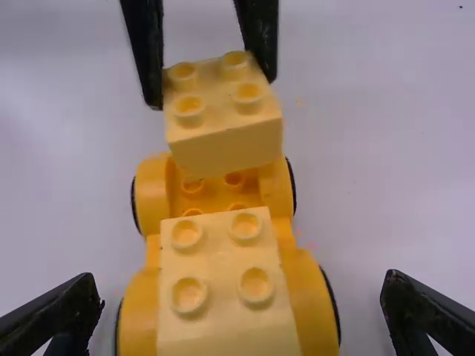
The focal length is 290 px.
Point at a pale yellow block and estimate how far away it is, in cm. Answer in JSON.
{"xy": [231, 311], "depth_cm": 6.8}
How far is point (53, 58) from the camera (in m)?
0.235
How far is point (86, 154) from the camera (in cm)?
16.2
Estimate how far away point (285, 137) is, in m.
0.165
